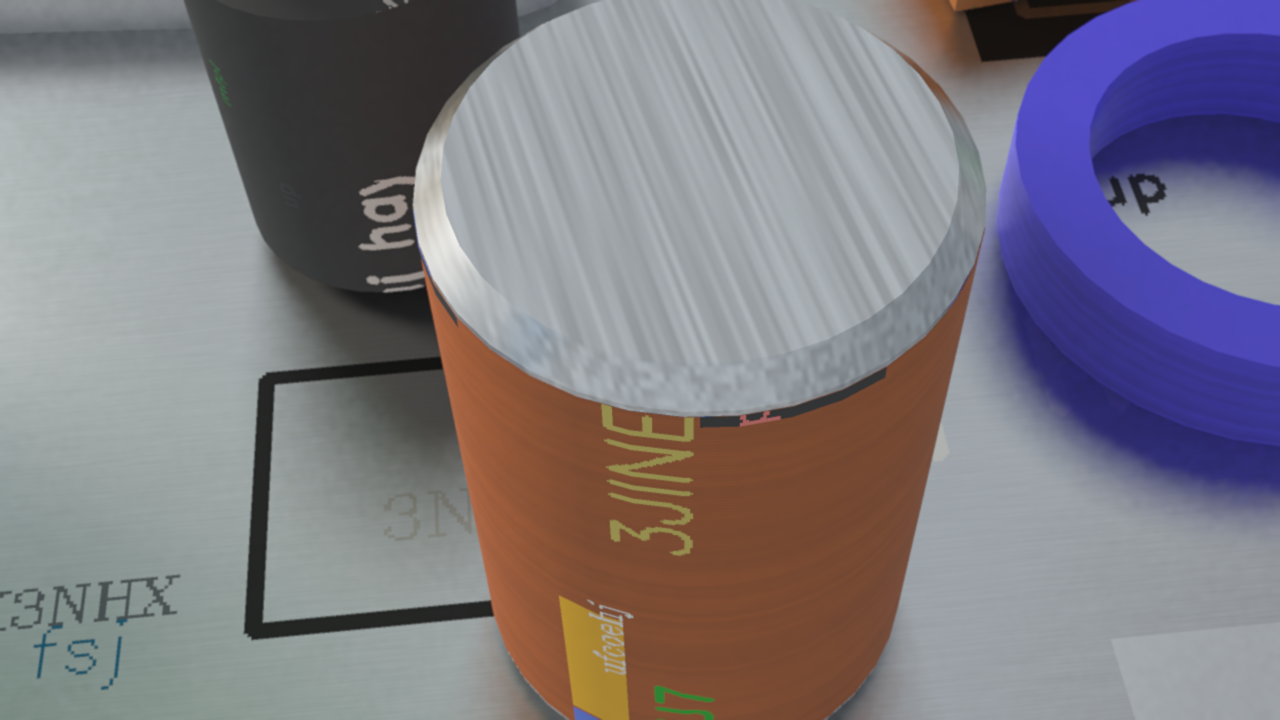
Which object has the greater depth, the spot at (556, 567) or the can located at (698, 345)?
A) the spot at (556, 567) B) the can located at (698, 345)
A) the spot at (556, 567)
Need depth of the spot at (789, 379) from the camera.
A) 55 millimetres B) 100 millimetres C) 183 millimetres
C) 183 millimetres
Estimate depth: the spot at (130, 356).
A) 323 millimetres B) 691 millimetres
A) 323 millimetres
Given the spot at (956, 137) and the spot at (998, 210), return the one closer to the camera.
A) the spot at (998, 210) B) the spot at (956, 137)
B) the spot at (956, 137)
